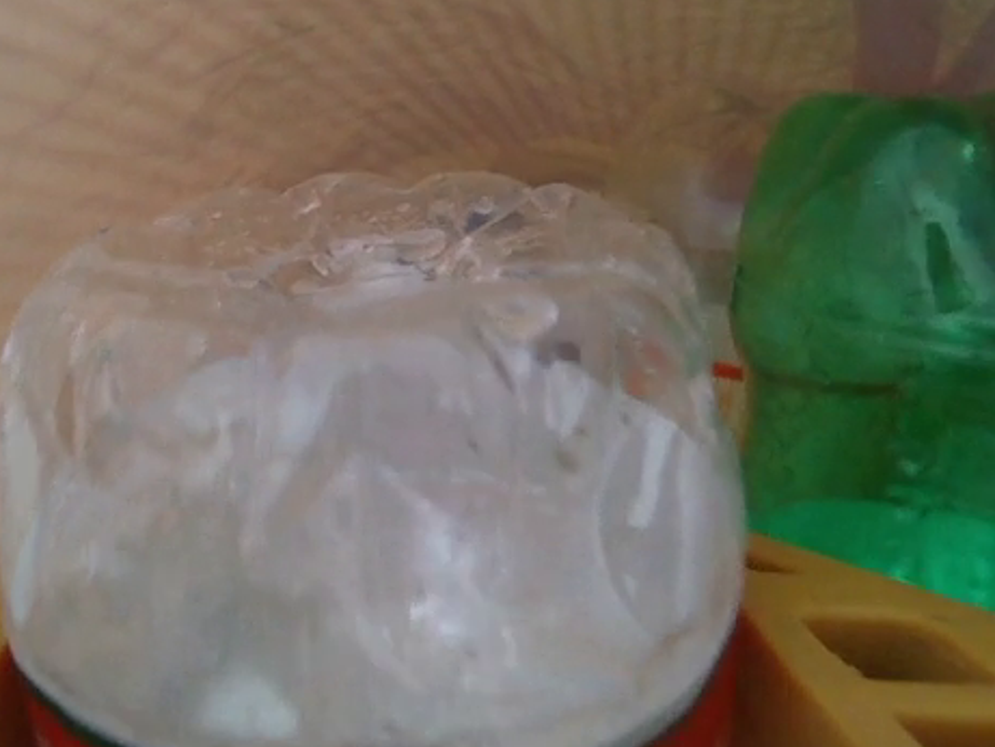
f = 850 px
1. sideways offset the green bottle vs gripper
Tell me briefly.
Around 80mm right.
2. Would moving the gripper 70mm in its pointing direction leave it still before the green bottle?
no
